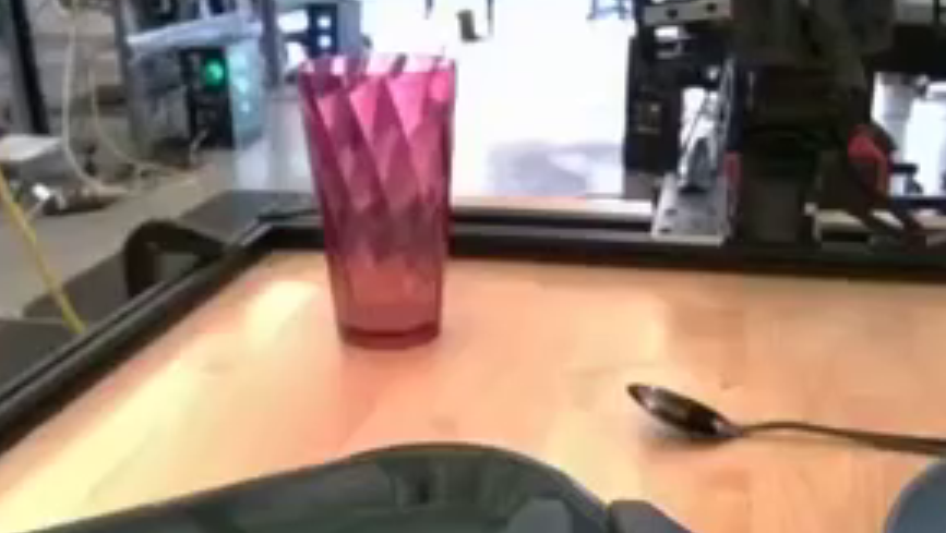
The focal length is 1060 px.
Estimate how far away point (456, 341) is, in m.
0.64
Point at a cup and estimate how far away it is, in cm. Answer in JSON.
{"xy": [374, 99], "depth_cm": 56.5}
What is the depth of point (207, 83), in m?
4.84
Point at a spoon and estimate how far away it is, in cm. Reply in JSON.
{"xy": [689, 416], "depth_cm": 53.4}
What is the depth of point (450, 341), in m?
0.64
